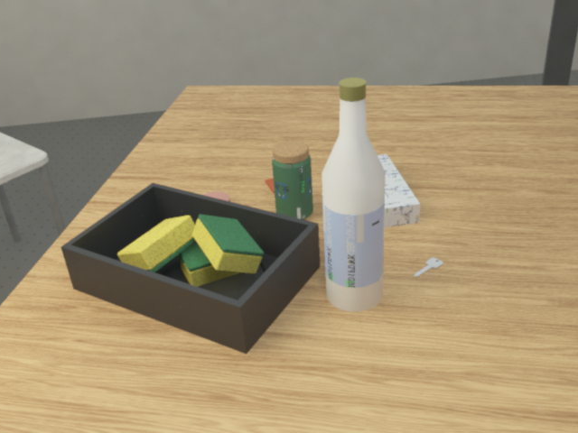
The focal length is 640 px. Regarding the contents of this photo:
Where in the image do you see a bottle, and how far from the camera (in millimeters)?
(353, 208), 761 millimeters

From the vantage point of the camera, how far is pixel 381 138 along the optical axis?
50.56 inches

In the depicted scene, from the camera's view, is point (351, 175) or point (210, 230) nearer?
point (351, 175)

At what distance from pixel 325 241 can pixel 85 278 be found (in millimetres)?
344

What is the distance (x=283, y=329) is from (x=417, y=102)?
2.569 ft

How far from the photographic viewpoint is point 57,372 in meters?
0.780

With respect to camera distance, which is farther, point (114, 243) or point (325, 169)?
point (114, 243)

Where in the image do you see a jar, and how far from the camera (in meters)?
(293, 179), 0.992 meters

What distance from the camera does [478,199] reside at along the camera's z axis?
1.064 metres

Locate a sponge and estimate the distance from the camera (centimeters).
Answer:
[160, 244], 88.0 centimeters

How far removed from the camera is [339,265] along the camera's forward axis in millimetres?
813

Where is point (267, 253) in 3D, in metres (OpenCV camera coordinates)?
(-0.032, 0.056, 0.960)

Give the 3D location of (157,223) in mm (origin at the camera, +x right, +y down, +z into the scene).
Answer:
(-216, 11, 1045)

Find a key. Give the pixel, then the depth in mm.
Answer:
[430,265], 914 mm

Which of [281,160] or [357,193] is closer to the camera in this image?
[357,193]

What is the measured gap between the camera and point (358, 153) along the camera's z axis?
0.740 m

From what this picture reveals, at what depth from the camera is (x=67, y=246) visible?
881 millimetres

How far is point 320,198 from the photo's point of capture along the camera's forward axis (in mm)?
1100

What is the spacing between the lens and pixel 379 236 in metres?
0.799

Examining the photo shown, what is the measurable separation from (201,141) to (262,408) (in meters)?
0.733

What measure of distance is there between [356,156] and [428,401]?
0.936ft
